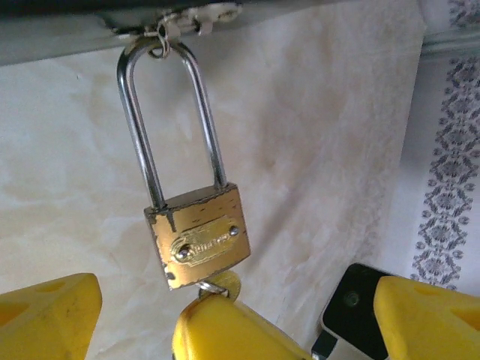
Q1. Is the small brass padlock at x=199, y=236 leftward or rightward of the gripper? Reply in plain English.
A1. To bring the tool in line with the small brass padlock at x=199, y=236, nudge it left.

